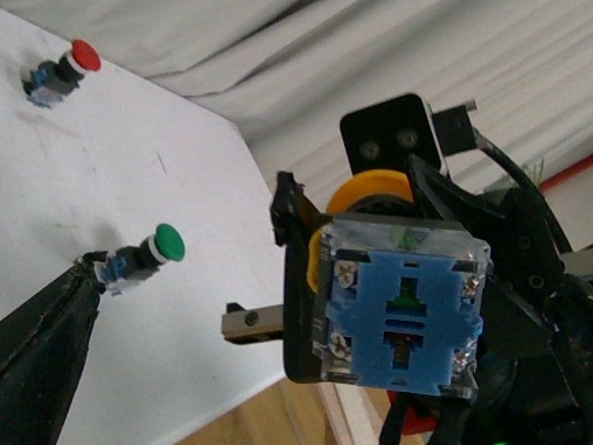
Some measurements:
Input: How far away from the fingertips is the green-capped switch at pixel column 140, row 258, in centimetres?
Output: roughly 41.8 cm
